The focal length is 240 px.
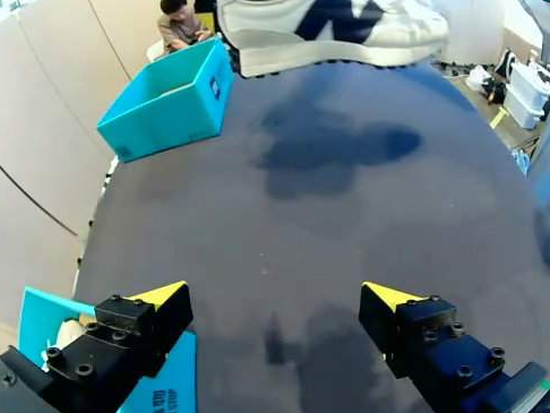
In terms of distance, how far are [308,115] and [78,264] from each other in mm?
1817

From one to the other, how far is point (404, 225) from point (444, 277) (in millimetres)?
98

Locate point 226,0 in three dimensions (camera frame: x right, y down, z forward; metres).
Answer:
(-0.049, -0.204, 0.169)

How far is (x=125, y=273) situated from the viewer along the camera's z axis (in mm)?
366

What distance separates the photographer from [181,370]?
0.756 ft

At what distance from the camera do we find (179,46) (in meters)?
1.43

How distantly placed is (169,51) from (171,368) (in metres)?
2.07

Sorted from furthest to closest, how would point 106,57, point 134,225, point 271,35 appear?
point 106,57
point 134,225
point 271,35

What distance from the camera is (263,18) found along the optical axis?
0.18m

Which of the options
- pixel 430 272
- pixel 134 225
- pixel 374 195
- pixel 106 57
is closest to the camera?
pixel 430 272

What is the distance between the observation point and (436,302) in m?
0.07

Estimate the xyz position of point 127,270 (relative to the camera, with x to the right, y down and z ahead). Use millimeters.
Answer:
(-270, 121, 368)

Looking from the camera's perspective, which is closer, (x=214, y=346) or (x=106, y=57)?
(x=214, y=346)

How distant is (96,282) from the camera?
36.8 cm

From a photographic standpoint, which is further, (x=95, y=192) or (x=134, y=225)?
(x=95, y=192)

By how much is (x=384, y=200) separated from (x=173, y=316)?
330 millimetres

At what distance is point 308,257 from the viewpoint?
32.0cm

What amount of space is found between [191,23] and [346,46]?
1.94m

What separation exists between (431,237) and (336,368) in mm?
219

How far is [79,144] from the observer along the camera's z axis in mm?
1401

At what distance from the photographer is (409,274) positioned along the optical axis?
0.27m

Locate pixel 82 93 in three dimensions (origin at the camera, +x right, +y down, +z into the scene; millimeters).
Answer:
(-1642, -932, 1358)
